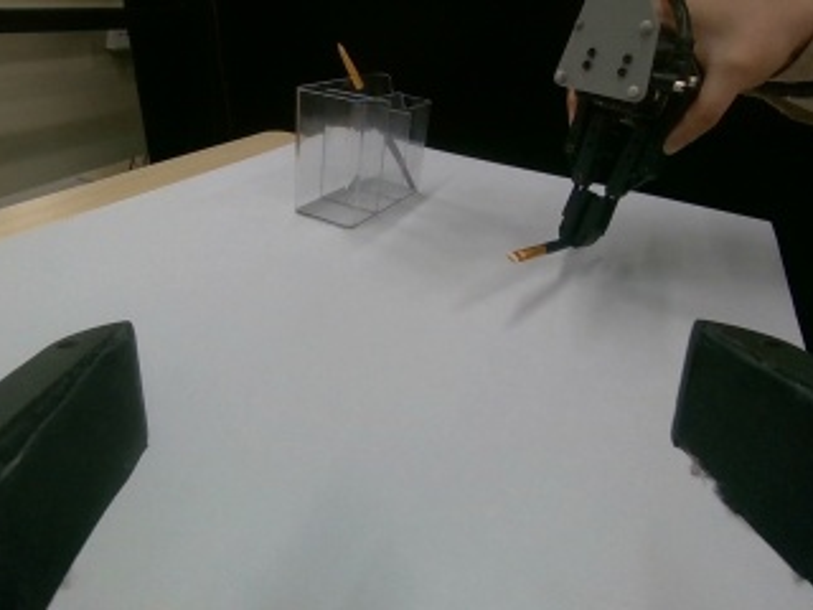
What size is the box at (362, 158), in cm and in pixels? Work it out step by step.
Real size ~ 13.1 cm
Edge pixels: (362, 74), (362, 222)
Size in pixels = 222 - 74 = 148 px
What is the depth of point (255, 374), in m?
0.282
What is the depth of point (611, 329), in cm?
34.6
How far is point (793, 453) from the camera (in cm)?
6.8
